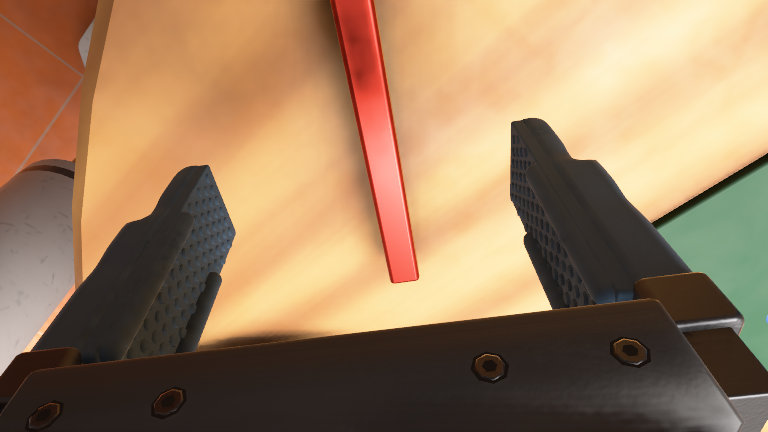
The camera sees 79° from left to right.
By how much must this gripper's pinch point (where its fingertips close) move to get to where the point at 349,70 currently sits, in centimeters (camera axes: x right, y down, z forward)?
(-0.5, -3.9, 0.9)

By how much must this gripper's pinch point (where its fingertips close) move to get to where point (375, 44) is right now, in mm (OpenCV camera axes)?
(4, -46, 4)

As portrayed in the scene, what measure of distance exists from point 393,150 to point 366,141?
0.01 metres

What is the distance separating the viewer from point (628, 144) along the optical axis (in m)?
0.20

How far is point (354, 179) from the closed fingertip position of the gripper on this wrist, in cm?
5.8

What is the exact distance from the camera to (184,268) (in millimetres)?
123

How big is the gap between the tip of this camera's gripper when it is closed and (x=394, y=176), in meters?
0.04

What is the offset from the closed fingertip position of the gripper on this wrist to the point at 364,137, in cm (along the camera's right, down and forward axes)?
(-0.1, -1.8, 2.3)

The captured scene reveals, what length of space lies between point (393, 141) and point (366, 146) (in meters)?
0.01

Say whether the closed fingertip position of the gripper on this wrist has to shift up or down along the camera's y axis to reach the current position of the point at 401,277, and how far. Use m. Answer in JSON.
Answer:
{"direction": "down", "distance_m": 0.040}

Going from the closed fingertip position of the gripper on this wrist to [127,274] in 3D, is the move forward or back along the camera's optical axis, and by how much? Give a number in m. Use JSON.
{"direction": "back", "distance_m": 0.048}

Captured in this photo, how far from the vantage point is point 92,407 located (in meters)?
0.06

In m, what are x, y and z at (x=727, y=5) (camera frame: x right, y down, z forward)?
(0.127, -0.078, 0.172)

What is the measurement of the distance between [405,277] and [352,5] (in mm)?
119

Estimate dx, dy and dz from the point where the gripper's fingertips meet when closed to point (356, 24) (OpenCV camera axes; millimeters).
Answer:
(-2, -51, 0)

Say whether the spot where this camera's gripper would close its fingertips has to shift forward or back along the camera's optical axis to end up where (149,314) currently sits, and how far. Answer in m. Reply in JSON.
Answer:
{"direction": "back", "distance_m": 0.047}

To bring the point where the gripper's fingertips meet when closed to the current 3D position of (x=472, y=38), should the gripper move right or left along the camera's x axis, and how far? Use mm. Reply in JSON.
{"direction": "right", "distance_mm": 40}

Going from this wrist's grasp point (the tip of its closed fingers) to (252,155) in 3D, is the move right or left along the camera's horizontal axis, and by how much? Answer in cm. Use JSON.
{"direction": "left", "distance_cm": 5.1}

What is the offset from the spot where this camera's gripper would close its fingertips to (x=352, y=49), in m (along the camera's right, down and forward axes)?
(-0.004, -0.045, 0.004)

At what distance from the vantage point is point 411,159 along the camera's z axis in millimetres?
205
